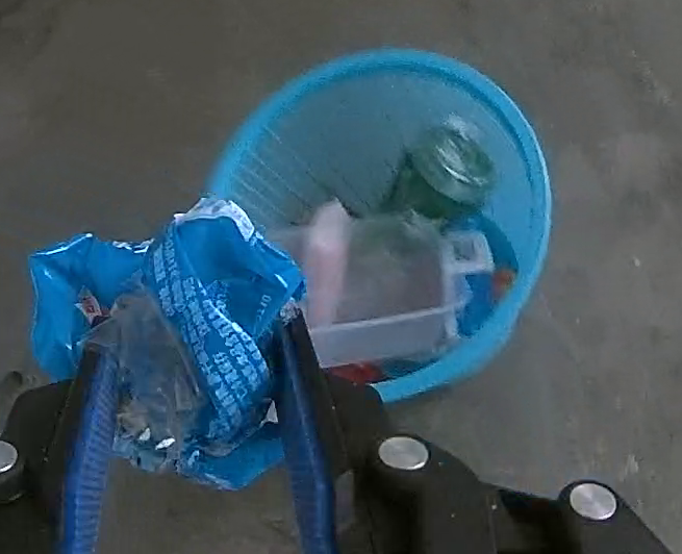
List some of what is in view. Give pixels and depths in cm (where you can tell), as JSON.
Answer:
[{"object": "round blue mesh plastic bin", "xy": [523, 180]}, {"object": "crumpled blue plastic wrapper", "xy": [174, 326], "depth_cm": 11.2}]

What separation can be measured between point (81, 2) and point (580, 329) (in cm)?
95.0

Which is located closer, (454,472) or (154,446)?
(454,472)

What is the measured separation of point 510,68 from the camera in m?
0.639

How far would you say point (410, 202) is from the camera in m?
0.440

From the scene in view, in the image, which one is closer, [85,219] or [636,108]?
[636,108]

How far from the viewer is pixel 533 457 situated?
52.2cm

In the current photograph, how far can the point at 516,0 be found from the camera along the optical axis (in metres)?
0.657

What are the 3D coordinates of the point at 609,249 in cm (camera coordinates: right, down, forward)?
(24.7, -1.7, 55.0)

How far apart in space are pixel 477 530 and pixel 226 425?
0.179 ft

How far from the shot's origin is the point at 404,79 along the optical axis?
1.467 feet

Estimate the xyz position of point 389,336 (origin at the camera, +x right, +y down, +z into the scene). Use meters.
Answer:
(0.032, 0.038, 0.411)

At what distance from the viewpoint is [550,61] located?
0.622 meters

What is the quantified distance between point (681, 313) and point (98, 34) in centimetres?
91.4

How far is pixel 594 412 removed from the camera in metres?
0.515

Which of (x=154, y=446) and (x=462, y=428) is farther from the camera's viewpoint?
(x=462, y=428)

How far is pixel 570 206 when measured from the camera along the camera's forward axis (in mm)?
575

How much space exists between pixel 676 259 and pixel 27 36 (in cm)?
109.7
